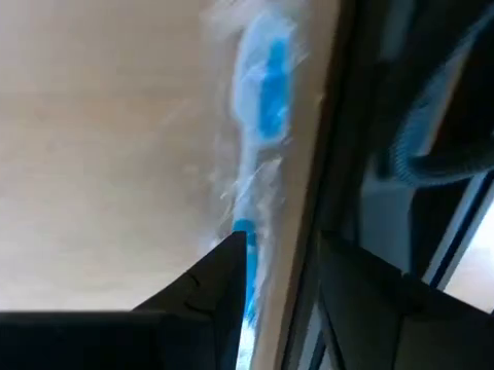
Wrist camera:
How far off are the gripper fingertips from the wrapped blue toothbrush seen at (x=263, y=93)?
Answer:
48 mm.
